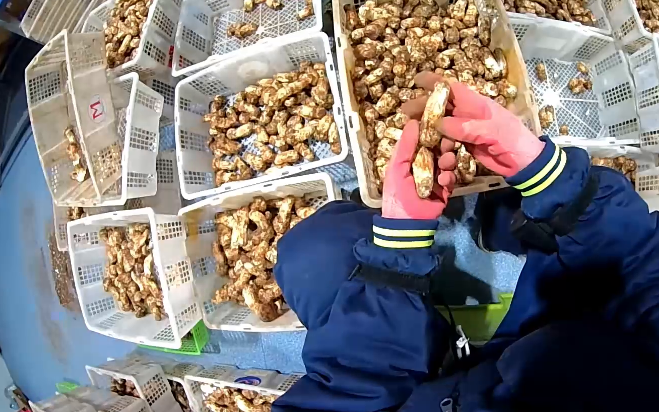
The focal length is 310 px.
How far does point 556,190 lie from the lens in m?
0.261

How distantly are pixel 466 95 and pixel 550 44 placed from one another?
0.709 meters

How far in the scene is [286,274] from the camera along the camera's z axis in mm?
393

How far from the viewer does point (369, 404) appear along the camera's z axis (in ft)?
0.882

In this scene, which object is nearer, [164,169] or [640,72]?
[640,72]

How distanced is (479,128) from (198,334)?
3.241 feet

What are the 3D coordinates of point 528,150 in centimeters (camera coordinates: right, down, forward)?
(20.3, -5.9, 26.9)

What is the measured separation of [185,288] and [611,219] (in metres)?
0.879

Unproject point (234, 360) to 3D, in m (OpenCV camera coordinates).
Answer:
(-0.340, 0.512, 0.924)

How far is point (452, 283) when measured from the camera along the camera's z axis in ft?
3.388

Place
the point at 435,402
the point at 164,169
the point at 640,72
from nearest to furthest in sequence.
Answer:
the point at 435,402
the point at 640,72
the point at 164,169

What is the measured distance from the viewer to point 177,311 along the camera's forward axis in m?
0.673

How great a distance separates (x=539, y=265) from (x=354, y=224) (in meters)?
0.305

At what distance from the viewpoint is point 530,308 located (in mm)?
398

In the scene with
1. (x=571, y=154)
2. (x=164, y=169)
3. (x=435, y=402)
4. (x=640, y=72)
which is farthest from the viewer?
(x=164, y=169)

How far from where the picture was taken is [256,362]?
0.924 m

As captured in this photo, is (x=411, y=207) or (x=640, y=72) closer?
(x=411, y=207)

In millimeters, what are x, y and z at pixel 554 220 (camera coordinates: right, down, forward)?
(256, 18, 288)

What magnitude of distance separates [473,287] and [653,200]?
70.7 cm

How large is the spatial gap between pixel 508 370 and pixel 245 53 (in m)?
0.866

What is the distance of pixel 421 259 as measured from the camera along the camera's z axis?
1.027ft

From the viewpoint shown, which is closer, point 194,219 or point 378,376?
point 378,376

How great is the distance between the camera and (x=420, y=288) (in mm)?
326
